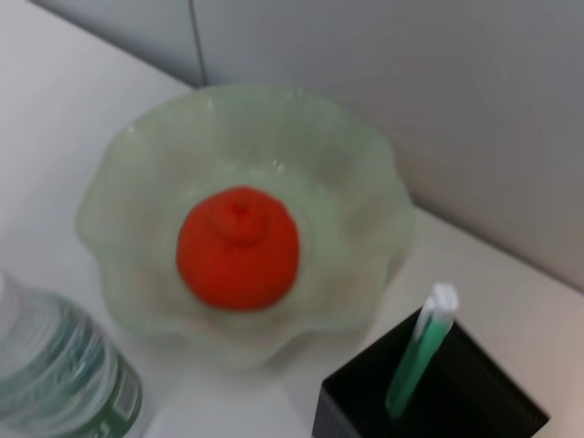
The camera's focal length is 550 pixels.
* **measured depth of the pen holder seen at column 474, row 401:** 27.8 centimetres.
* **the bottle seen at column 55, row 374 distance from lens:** 23.1 centimetres.
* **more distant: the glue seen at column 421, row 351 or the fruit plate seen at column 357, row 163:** The fruit plate.
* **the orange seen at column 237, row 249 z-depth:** 33.7 centimetres.
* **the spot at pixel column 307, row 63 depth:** 40.5 centimetres.
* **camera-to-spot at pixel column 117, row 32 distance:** 52.4 centimetres.
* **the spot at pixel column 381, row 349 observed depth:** 25.4 centimetres.
